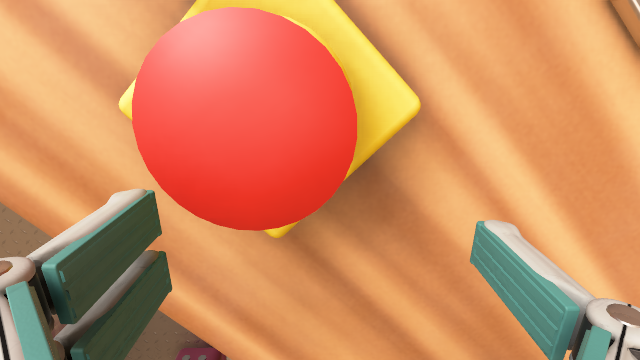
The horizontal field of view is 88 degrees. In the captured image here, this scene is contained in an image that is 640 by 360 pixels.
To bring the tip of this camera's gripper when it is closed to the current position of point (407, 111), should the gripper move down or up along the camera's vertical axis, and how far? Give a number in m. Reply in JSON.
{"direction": "up", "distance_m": 0.051}

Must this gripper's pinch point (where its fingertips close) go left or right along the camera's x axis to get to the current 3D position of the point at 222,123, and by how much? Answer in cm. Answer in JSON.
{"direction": "left", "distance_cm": 2.4}

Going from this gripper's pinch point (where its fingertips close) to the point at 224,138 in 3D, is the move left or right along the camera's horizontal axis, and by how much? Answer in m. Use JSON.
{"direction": "left", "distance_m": 0.024}

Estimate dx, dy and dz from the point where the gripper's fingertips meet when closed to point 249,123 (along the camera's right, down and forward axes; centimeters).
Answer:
(-1.7, -3.8, -4.8)

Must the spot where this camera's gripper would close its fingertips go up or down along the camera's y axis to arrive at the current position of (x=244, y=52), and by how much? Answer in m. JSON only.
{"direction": "up", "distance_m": 0.054}

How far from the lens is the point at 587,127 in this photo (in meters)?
0.16

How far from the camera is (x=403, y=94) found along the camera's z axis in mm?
131

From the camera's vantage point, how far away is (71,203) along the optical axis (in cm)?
17.3

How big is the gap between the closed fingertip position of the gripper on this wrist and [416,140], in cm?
7.2

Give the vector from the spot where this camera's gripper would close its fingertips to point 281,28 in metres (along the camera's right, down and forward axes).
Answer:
(-0.009, -0.060, -0.051)

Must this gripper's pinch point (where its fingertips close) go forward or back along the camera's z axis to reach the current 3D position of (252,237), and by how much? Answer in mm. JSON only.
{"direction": "forward", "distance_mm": 50}

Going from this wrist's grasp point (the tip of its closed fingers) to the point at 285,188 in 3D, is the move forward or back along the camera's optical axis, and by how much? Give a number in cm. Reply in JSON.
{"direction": "back", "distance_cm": 4.1}

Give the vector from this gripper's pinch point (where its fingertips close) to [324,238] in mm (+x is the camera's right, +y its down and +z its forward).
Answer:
(3, 8, 51)

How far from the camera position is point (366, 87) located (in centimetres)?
12.9

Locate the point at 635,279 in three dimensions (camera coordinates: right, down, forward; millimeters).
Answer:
(182, 58, 192)

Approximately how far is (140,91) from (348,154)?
2.20 inches

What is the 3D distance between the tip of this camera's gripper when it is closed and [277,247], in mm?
59

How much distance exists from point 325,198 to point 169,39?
0.186ft

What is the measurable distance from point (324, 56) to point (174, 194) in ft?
0.18

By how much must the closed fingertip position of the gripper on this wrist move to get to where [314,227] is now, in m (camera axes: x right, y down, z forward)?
(-0.003, 0.002, 0.048)
